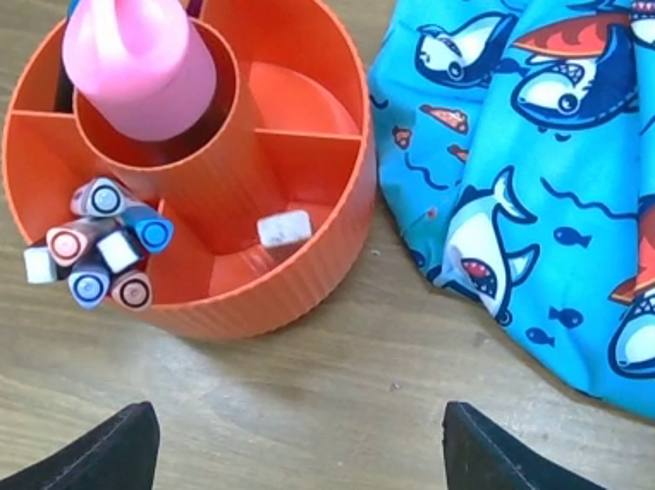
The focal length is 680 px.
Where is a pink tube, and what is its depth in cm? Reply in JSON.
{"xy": [138, 61], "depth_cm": 20.0}
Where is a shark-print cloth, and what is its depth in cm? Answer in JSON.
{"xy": [619, 102], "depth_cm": 30.4}
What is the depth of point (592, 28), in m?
0.312
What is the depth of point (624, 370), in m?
0.279
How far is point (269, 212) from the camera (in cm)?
30.3
